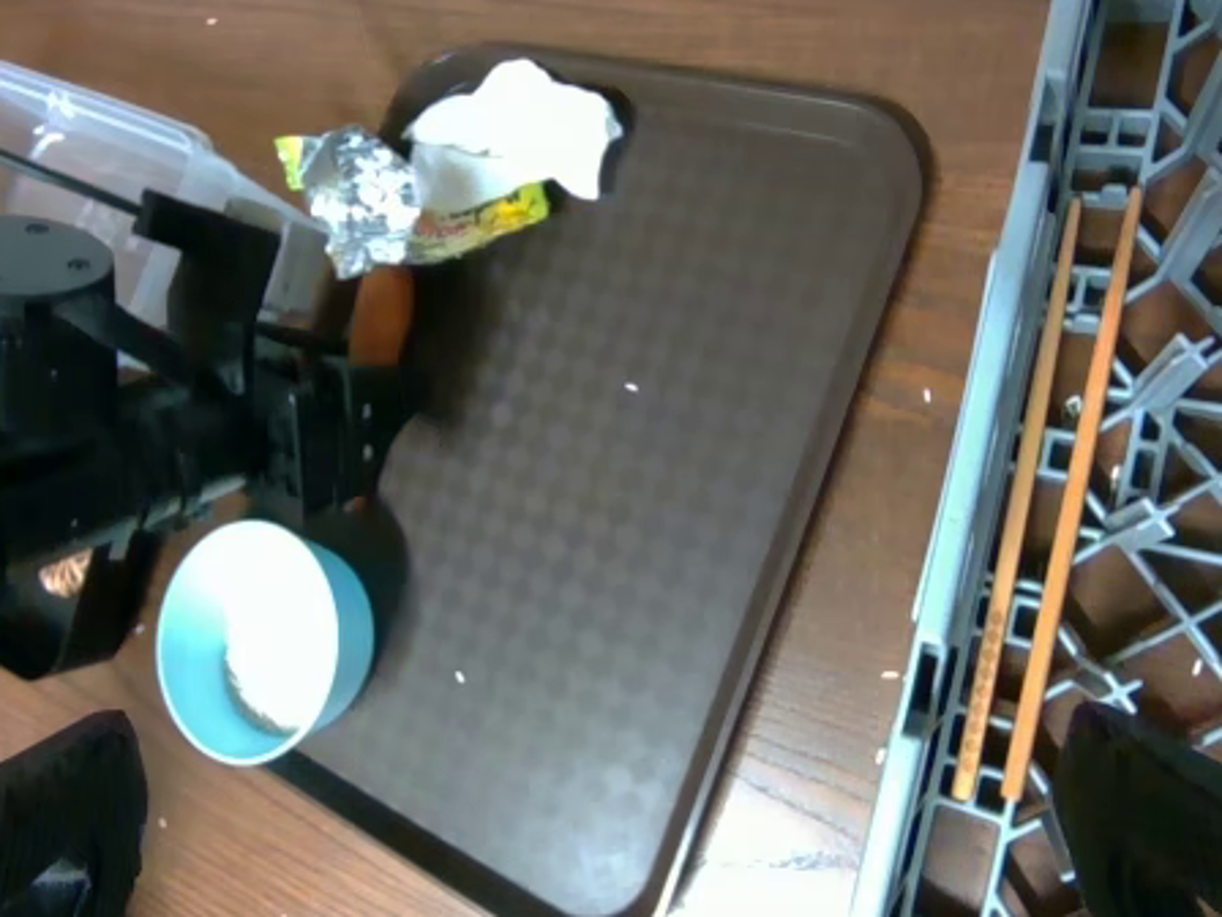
Would you mind estimating how wide the foil wrapper at pixel (347, 173) is?
(A) 197 millimetres
(B) 62 millimetres
(C) 110 millimetres
(D) 35 millimetres
=> (B)
Say which is more distant from the camera: the small blue cup or the wooden stick at pixel (1136, 203).
(A) the wooden stick
(B) the small blue cup
=> (B)
How far off is the foil wrapper at pixel (347, 173) from whoever took this picture?
(A) 473 millimetres
(B) 1307 millimetres
(C) 2171 millimetres
(D) 787 millimetres
=> (A)
